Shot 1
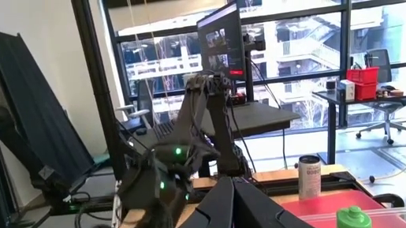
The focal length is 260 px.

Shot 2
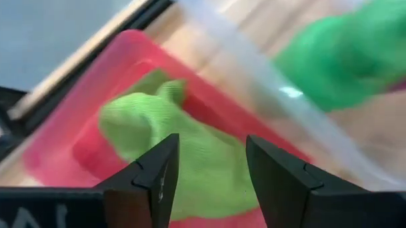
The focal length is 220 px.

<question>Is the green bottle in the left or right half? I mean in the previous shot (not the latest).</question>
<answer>Right.</answer>
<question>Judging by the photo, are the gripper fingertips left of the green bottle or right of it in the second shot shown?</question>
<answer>Left.</answer>
